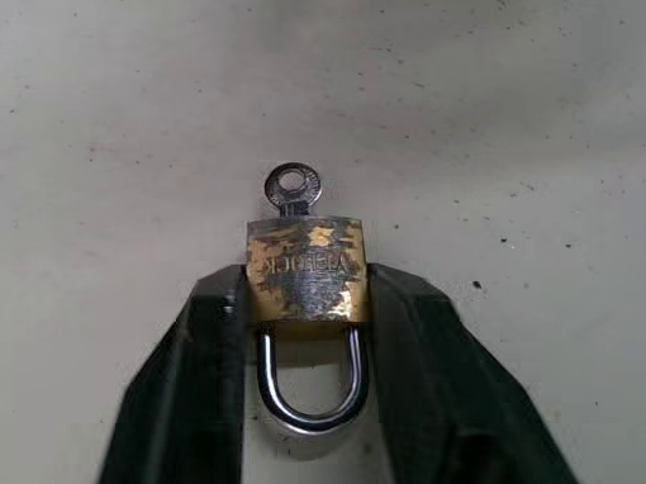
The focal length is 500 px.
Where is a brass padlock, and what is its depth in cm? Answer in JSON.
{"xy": [305, 269], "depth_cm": 9.1}
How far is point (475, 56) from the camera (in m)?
0.120
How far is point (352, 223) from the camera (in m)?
0.094
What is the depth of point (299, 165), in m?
0.105
